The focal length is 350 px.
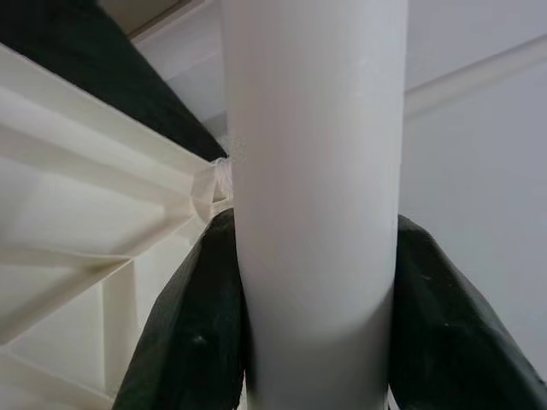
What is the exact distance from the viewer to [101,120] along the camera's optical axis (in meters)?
0.326

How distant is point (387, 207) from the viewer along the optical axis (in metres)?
0.064

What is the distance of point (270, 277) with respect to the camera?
0.206 ft

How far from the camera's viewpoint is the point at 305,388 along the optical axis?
65 mm

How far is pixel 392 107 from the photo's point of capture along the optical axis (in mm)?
63

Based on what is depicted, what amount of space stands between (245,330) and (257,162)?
0.109 ft

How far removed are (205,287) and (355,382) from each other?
0.034m

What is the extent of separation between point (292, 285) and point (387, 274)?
0.061 ft

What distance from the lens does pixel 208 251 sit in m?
0.069

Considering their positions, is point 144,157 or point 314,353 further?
point 144,157

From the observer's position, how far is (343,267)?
0.060m

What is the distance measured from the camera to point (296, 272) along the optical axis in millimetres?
60

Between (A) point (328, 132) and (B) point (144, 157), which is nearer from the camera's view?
(A) point (328, 132)

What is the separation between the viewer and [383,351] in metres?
0.068

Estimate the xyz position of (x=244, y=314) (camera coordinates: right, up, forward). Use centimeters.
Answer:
(-0.6, -2.2, 6.8)

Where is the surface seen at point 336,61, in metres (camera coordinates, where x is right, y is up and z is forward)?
(0.010, 0.023, 0.057)

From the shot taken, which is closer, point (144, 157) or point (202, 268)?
point (202, 268)

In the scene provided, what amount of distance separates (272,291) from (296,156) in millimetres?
25

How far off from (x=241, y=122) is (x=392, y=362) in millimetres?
55

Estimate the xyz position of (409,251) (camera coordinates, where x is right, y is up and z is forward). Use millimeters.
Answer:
(26, -9, 68)
